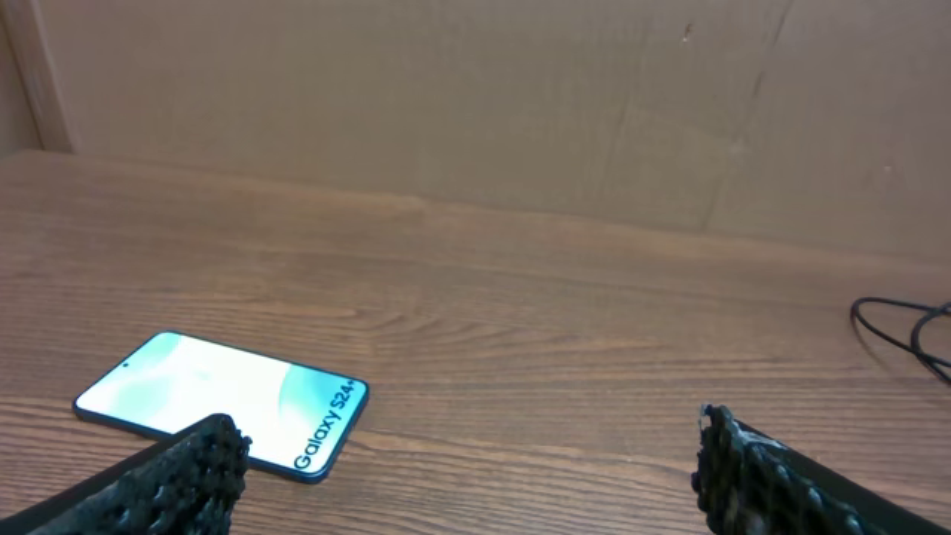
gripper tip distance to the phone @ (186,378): 28 cm
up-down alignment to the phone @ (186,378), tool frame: 12 cm down
